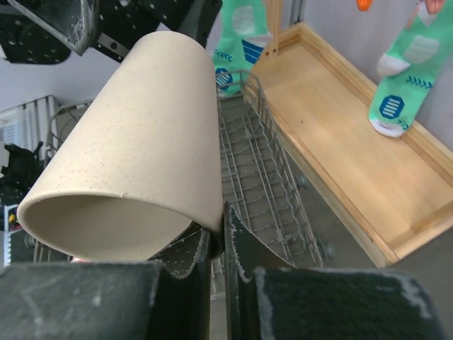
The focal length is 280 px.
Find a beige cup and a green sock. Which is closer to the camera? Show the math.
Beige cup: at (134, 173), depth ≈ 9.5 cm
Green sock: at (245, 35), depth ≈ 53.1 cm
Depths: 9.5 < 53.1
Answer: beige cup
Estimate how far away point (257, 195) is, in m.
0.558
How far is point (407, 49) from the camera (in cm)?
44.8
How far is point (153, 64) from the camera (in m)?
0.149
